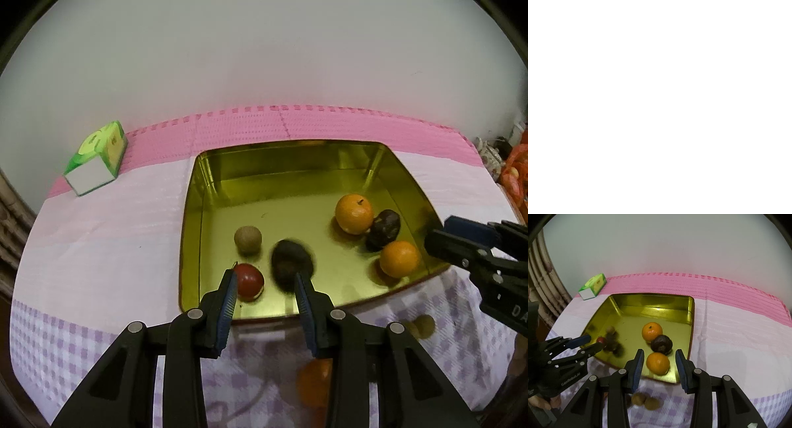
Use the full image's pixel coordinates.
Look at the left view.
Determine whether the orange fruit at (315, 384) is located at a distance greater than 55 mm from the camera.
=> yes
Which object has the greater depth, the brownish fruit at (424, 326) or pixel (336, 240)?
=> pixel (336, 240)
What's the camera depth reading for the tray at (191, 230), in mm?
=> 165 mm
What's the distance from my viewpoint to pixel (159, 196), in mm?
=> 236 mm
